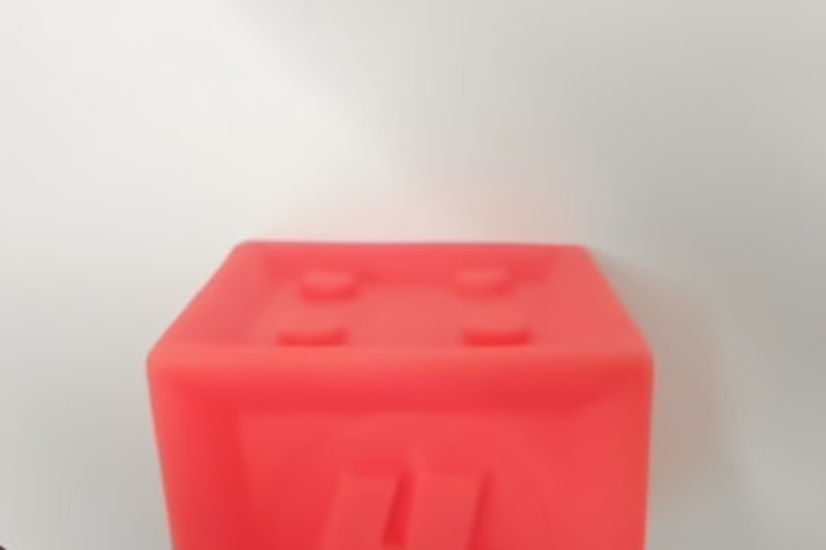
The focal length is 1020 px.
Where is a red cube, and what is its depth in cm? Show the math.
Position in the image: (406, 427)
Edge pixels: (168, 507), (645, 507)
Size in the image = 645 − 168 = 477 px
Physical size ≈ 5.3 cm
Distance = focal length × physical size / size in the image = 1020 × 5.3 / 477 = 11.3 cm
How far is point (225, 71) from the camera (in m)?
0.151
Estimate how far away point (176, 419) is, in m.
0.109
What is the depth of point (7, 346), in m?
0.163
